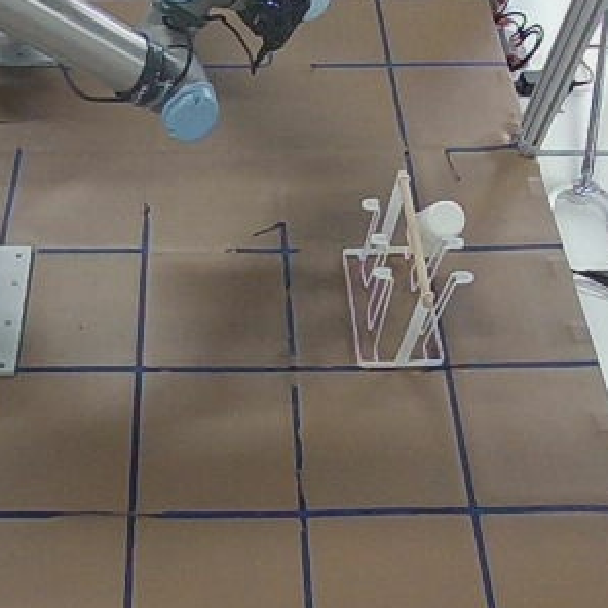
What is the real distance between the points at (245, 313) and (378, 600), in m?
0.495
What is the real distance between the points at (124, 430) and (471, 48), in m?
1.106
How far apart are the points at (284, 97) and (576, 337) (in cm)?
72.6
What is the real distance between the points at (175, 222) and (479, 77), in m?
0.707
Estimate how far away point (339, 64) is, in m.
1.538
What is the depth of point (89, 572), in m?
1.020
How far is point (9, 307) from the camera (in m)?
1.224
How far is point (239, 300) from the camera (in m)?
1.244
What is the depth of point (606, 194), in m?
1.447
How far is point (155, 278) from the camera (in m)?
1.266
